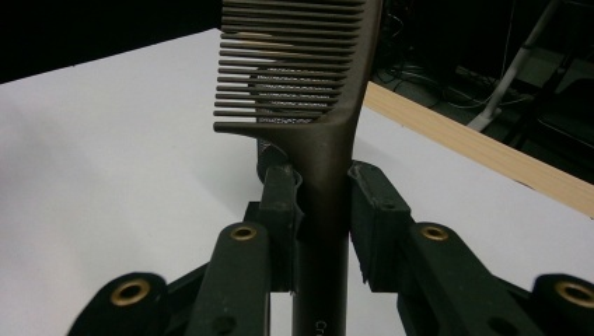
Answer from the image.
depth from camera for the dark brown comb seen at column 301, row 63
(A) 9.6 centimeters
(B) 2.4 centimeters
(C) 6.0 centimeters
(D) 3.8 centimeters
-> (A) 9.6 centimeters
depth from camera for pixel column 318, row 262
(A) 4.5 centimeters
(B) 20.0 centimeters
(C) 2.1 centimeters
(D) 9.5 centimeters
-> (D) 9.5 centimeters
depth from camera for pixel column 156, row 224
(A) 26.2 centimeters
(B) 149.2 centimeters
(C) 83.5 centimeters
(D) 46.8 centimeters
-> (A) 26.2 centimeters
